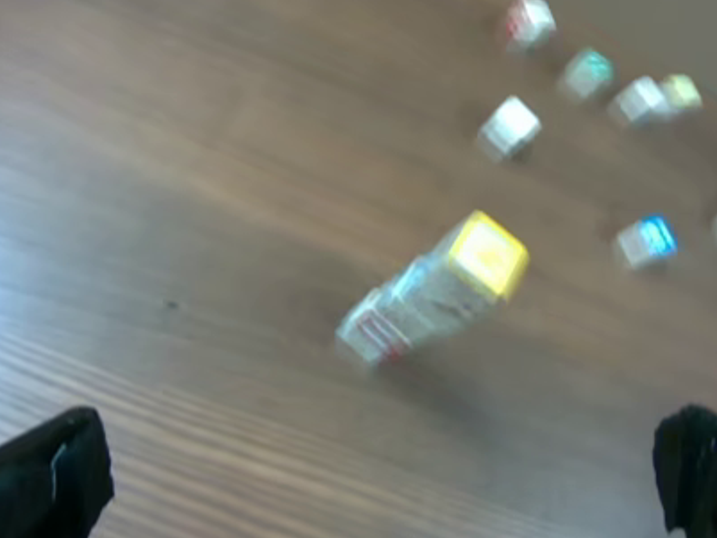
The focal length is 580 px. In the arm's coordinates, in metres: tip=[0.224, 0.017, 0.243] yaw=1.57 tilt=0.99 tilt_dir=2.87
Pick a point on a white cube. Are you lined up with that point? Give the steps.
White cube: pixel (508, 131)
Spot straight below the gripper: (210, 501)
Error right in the picture ≈ 0.197 m
Error up in the picture ≈ 0.284 m
Picture right, in the arm's axes = (cos(yaw), sin(yaw)) = (cos(1.57), sin(1.57)) = (0.001, 1.000)
Picture up, in the arm's axes = (-sin(yaw), cos(yaw)) = (-1.000, 0.001)
Move = error right · picture right + error up · picture up = 0.197 · (0.001, 1.000) + 0.284 · (-1.000, 0.001) = (-0.284, 0.197) m
New position = tip + move = (0.224, 0.017) + (-0.284, 0.197) = (-0.060, 0.214) m
Distance to move = √((-0.284)² + 0.197²) = 0.346 m
Lined up (within 0.02 m)? 0.346 ≥ 0.02, so no
